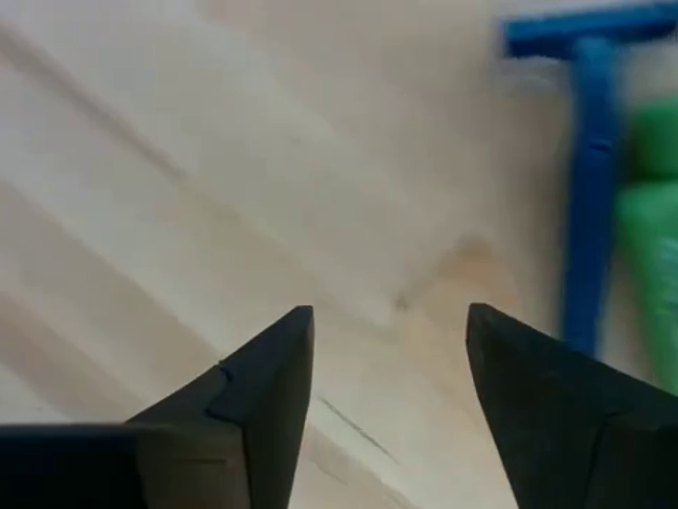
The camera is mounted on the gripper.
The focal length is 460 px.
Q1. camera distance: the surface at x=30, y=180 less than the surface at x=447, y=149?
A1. no

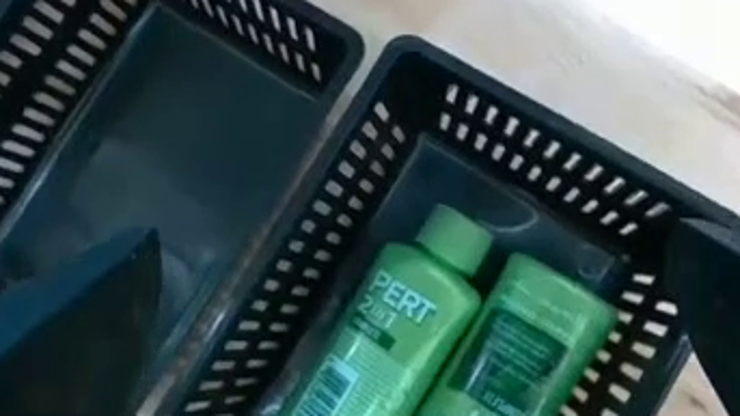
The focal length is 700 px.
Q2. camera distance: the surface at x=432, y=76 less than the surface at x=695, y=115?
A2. yes

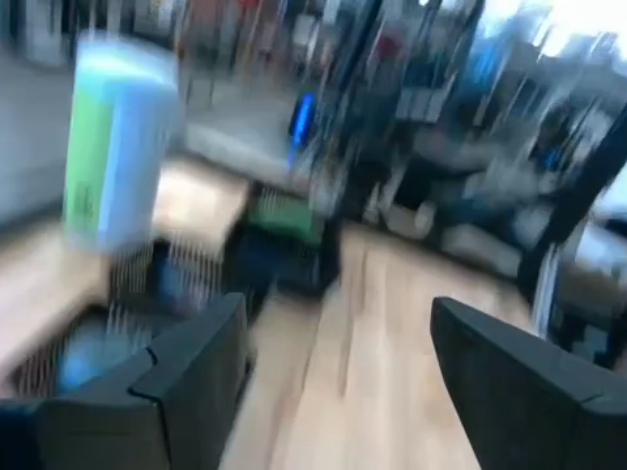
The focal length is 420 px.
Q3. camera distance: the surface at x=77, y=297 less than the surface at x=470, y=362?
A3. no

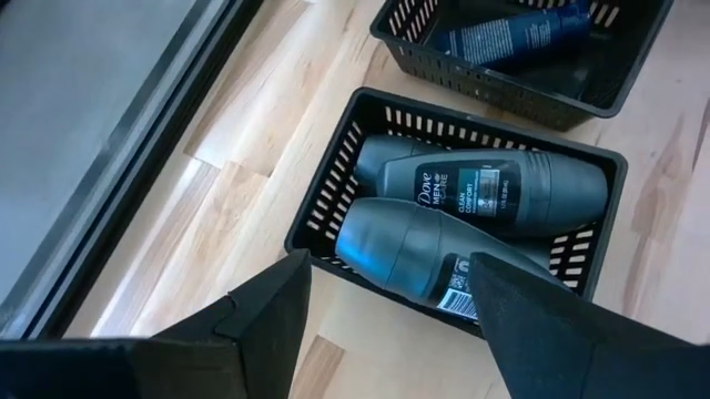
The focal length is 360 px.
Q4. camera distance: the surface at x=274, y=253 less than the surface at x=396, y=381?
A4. no

